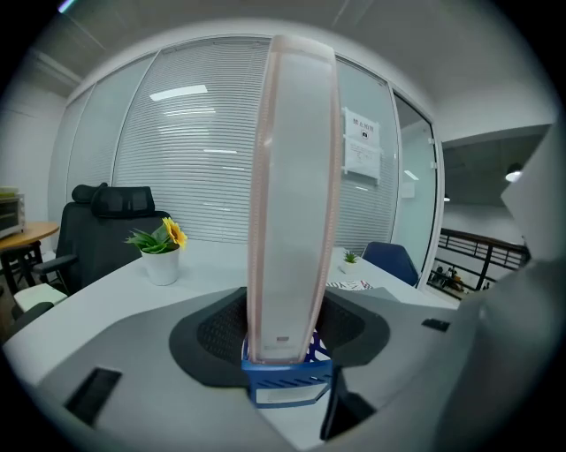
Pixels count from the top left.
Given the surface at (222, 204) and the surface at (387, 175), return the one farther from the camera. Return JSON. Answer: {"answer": "surface at (387, 175)"}
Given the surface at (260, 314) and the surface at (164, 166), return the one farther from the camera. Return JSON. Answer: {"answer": "surface at (164, 166)"}
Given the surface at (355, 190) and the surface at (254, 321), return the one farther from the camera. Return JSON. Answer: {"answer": "surface at (355, 190)"}
